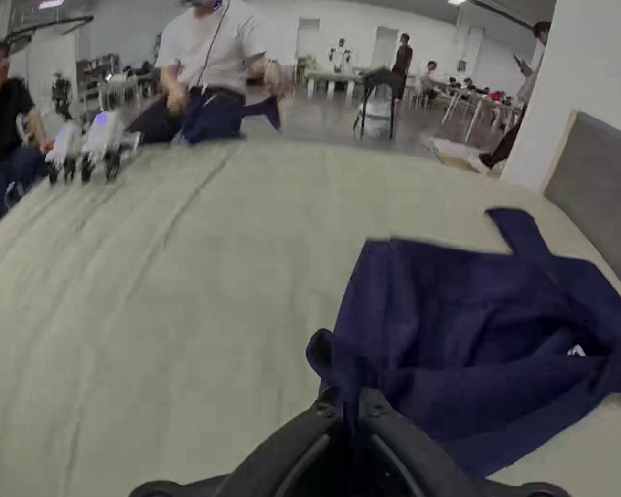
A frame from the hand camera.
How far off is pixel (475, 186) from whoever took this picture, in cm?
68.5 cm.

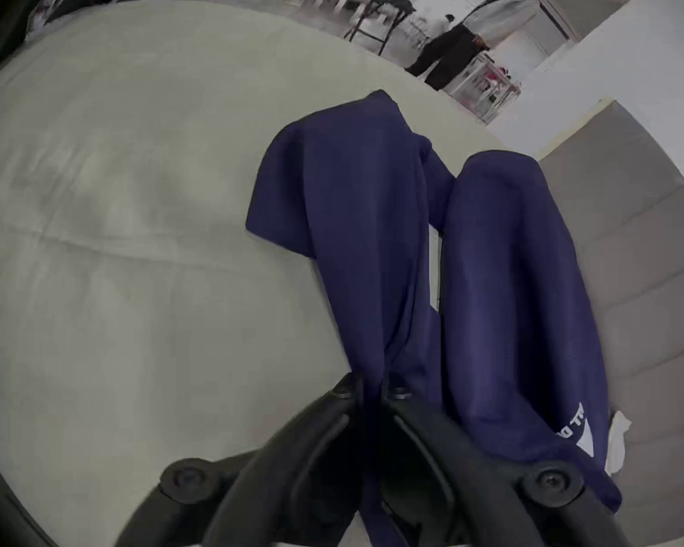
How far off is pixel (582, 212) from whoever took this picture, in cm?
41.2 cm.

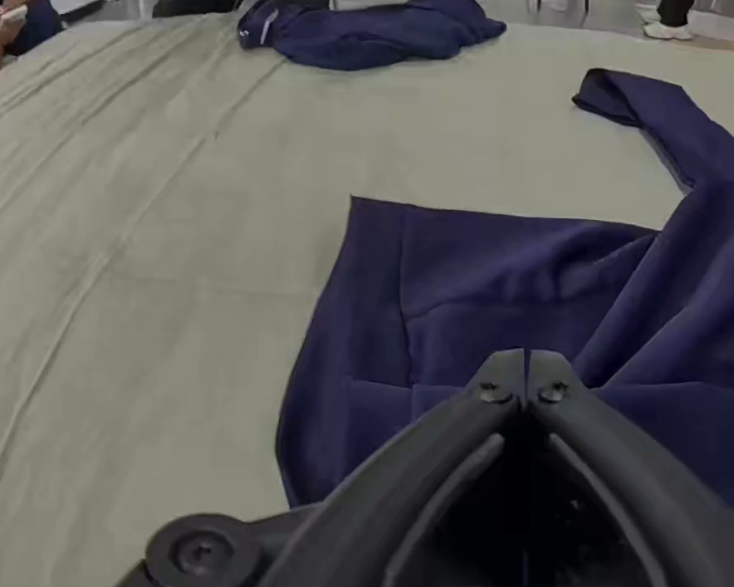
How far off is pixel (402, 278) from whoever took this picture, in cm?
37.0 cm.

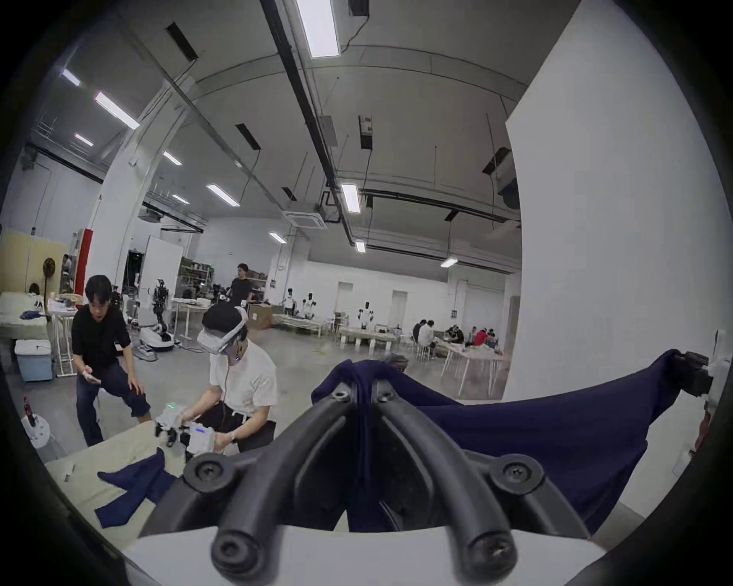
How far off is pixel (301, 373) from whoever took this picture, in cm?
358.5 cm.

